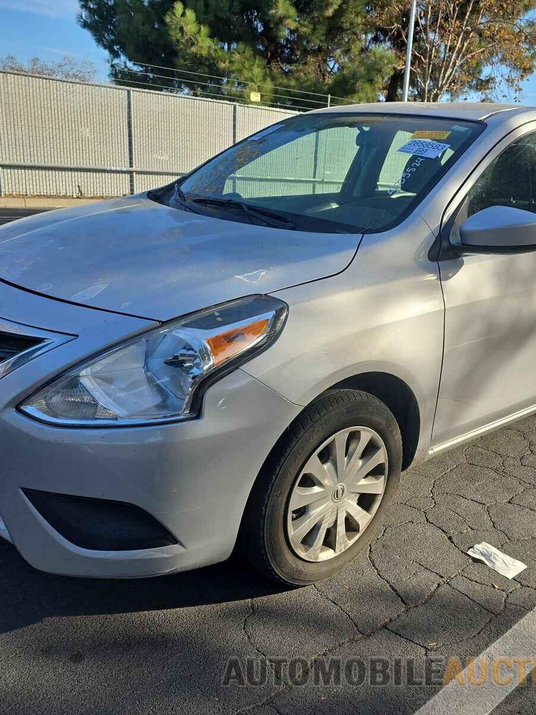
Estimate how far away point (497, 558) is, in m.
2.797
